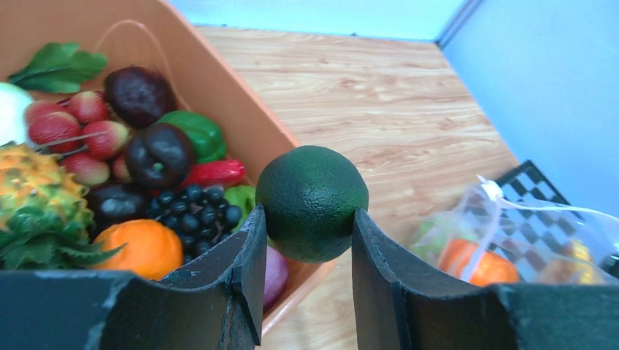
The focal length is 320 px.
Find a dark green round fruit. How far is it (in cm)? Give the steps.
Position in the image: (310, 187)
Edges: (287, 152), (339, 255)
Apparent span = sqrt((339 - 287)^2 + (255 - 152)^2) = 115 px
Real span: about 5.3 cm
Distance = focal length * real span / apparent span = 320 * 5.3 / 115 = 14.7 cm
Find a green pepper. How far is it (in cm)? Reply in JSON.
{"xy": [203, 130], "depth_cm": 34.8}
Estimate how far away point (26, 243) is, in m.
0.203
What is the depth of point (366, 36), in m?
0.788
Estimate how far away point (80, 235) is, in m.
0.237
